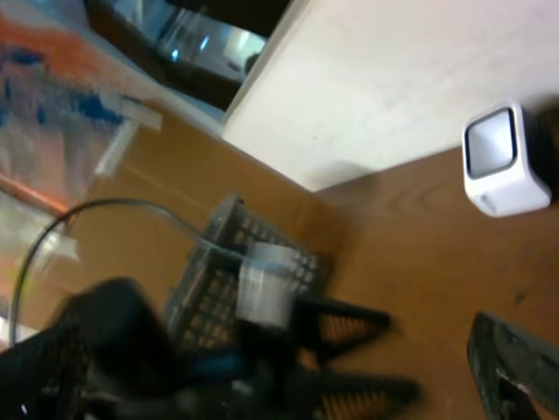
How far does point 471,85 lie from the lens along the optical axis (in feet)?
1.79

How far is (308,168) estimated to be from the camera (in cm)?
111.4

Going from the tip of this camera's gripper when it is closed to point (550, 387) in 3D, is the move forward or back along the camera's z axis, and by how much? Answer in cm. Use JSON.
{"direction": "back", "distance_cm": 2.6}

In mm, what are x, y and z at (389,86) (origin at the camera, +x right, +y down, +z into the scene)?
(183, -205, 631)

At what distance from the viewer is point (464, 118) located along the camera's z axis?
61.6 centimetres

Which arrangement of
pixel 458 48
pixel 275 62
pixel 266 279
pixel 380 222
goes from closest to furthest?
1. pixel 266 279
2. pixel 458 48
3. pixel 275 62
4. pixel 380 222

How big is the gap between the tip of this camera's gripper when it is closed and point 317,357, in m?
0.24

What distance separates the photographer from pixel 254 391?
9.46 inches

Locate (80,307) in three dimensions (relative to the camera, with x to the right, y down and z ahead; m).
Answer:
(-0.126, 0.062, 0.236)

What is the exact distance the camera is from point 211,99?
1133 millimetres

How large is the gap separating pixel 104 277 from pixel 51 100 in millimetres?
525

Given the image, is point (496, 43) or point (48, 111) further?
point (48, 111)

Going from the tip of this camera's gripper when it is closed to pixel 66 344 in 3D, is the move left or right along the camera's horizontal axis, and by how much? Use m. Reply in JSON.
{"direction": "left", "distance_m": 0.046}

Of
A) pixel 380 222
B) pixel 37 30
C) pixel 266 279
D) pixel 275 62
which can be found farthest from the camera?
pixel 37 30

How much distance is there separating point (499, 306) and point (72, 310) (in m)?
0.45

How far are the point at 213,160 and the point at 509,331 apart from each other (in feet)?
3.86

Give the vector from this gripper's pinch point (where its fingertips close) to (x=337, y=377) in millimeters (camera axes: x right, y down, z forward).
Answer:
(35, 61, 122)

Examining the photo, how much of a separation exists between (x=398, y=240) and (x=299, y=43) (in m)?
0.39

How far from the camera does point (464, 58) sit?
20.05 inches

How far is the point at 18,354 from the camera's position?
7.1 centimetres

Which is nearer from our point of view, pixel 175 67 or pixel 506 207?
pixel 506 207

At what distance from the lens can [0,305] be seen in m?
0.99

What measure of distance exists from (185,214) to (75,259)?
1.102 ft

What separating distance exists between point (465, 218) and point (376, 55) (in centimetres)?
28.2

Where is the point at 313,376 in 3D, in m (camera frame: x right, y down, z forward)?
(0.019, 0.094, 0.215)

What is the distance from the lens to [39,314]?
1.01 meters

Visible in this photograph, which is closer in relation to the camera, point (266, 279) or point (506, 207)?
point (266, 279)
